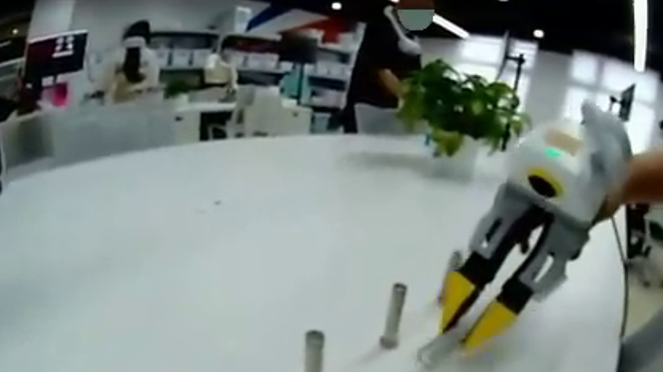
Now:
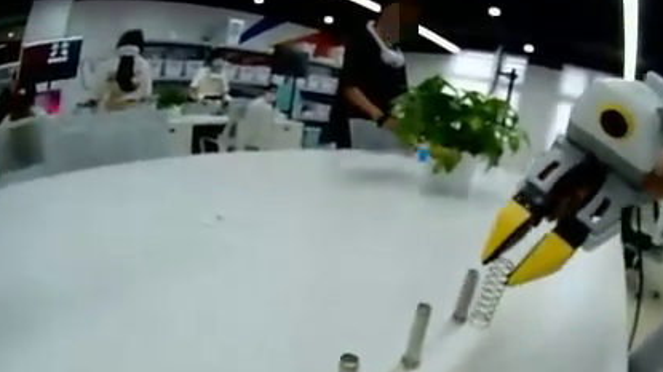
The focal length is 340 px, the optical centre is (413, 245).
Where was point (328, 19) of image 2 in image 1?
[336, 6]
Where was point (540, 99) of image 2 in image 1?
[551, 83]
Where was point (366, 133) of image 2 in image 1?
[371, 118]
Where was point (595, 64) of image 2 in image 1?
[605, 49]
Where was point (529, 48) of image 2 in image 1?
[539, 33]
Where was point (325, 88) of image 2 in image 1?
[334, 74]
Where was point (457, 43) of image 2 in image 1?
[466, 28]
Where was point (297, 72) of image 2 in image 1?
[306, 58]
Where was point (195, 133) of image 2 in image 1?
[203, 120]
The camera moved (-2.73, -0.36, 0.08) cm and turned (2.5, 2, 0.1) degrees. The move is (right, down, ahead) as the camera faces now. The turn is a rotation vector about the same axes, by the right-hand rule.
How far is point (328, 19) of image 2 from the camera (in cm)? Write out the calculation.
In image 1: (336, 6)
Lens distortion: too large to triangulate
Depth by eye ≈ 440.1 cm
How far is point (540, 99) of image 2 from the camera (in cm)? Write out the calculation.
In image 1: (551, 83)
Lens distortion: too large to triangulate
Depth by eye ≈ 427.4 cm
